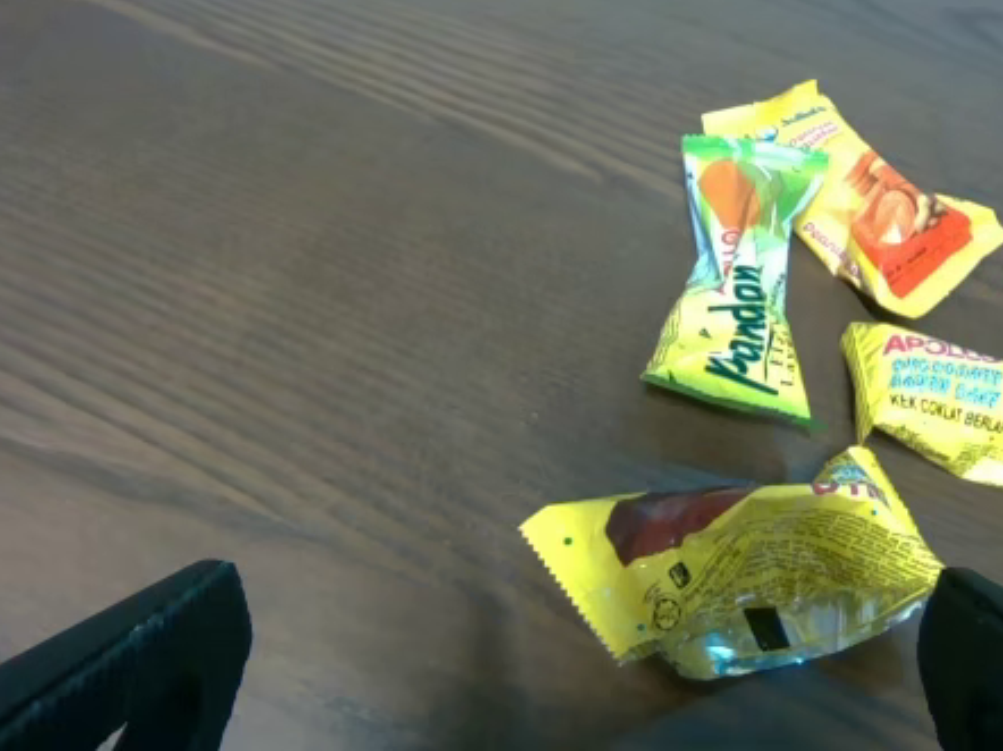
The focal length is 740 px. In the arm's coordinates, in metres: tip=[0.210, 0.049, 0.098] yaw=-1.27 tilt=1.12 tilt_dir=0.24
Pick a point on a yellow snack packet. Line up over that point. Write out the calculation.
Yellow snack packet: at (727, 579)
Spot straight below the gripper: (513, 749)
Gap right in the image: about 0.048 m
Gap up in the image: about 0.033 m
Image right, in the arm's axes = (cos(yaw), sin(yaw)) = (cos(-1.27), sin(-1.27)) = (0.296, -0.955)
Image up, in the arm's axes = (-sin(yaw), cos(yaw)) = (0.955, 0.296)
Move = gap right * image right + gap up * image up = 0.048 * (0.296, -0.955) + 0.033 * (0.955, 0.296) = (0.046, -0.036) m
Goal = tip + move = (0.210, 0.049) + (0.046, -0.036) = (0.256, 0.013) m
Length of the move = sqrt(0.046^2 + (-0.036)^2) = 0.058 m
Lined up to begin with (within 0.02 m)? 0.058 >= 0.02, so no
